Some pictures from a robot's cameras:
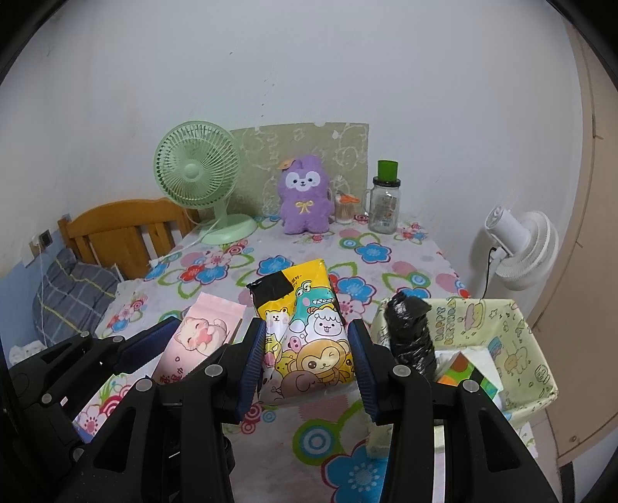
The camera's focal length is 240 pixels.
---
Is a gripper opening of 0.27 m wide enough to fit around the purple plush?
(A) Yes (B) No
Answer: (A) Yes
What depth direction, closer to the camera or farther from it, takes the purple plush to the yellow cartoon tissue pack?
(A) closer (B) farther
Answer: (A) closer
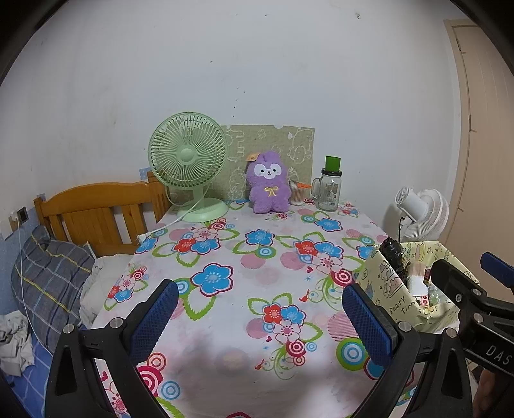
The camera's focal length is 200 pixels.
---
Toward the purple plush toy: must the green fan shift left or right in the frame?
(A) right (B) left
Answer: (A) right
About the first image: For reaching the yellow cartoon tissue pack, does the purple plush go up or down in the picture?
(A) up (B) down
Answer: (B) down
